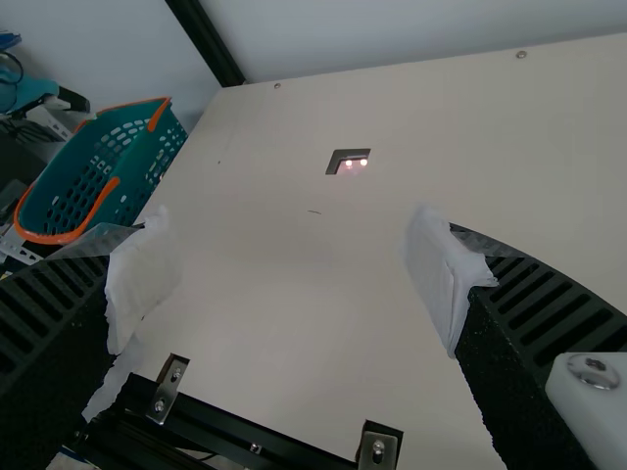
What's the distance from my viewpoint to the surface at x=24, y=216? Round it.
~77 centimeters
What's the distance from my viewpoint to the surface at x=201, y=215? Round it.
~64 centimeters
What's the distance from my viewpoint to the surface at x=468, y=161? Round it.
~50 centimeters
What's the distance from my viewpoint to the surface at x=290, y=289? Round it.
~50 centimeters
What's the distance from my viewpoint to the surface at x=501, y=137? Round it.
~50 centimeters
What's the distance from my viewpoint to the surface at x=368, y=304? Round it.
~44 centimeters
